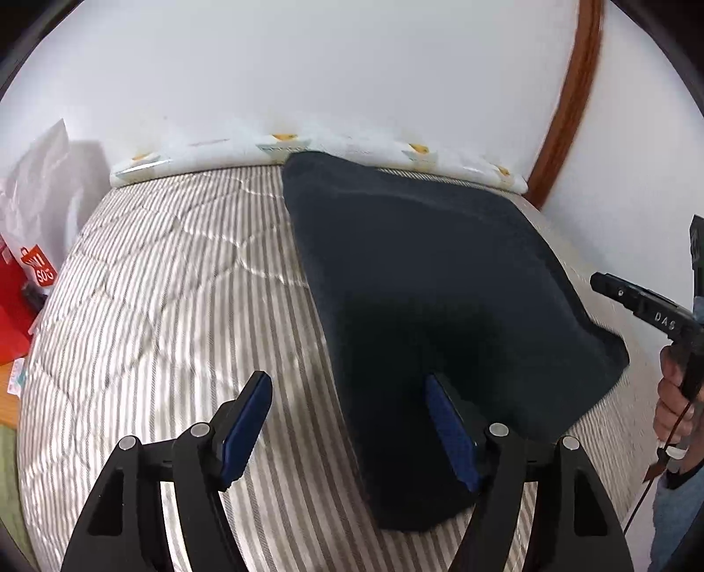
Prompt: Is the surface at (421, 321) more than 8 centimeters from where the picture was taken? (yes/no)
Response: Yes

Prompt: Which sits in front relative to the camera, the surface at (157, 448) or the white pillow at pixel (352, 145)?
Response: The surface at (157, 448) is closer to the camera.

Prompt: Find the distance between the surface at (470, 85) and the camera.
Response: 36.6 centimeters, roughly.

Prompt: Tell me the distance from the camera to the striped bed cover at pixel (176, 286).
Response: The depth is 20.3 centimeters.

